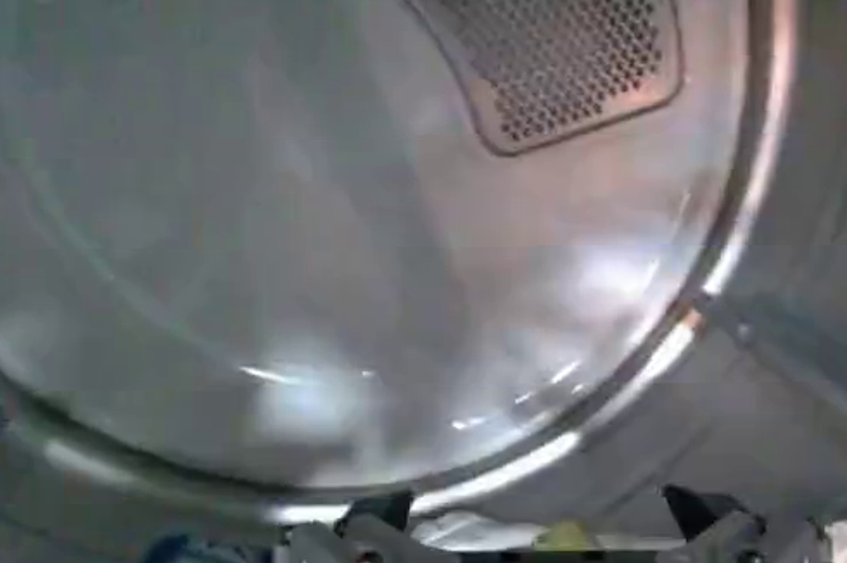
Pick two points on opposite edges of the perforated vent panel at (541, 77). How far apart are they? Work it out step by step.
True span: about 16.9 cm
Edges: (457, 77), (681, 77)
Span in pixels = 681 - 457 = 224 px
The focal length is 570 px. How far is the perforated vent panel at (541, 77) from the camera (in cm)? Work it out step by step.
Distance from the camera = focal length * true span / span in pixels = 570 * 16.9 / 224 = 43.0 cm
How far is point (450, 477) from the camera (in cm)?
52.1
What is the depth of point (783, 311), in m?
0.420
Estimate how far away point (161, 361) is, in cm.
45.2
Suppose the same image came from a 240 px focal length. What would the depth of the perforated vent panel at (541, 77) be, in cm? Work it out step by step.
Distance from the camera = focal length * true span / span in pixels = 240 * 16.9 / 224 = 18.1 cm
